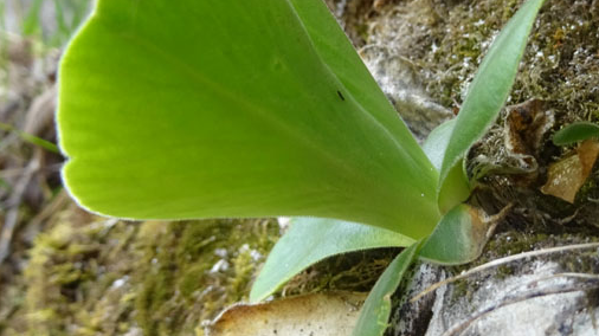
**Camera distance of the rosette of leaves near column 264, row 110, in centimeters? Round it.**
Roughly 12 cm

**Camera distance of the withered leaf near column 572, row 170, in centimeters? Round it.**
Roughly 13 cm

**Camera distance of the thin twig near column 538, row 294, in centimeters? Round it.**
Roughly 12 cm

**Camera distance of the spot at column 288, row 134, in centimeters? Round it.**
Roughly 12 cm

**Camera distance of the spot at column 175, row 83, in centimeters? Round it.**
Roughly 11 cm

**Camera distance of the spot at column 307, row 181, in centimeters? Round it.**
Roughly 12 cm

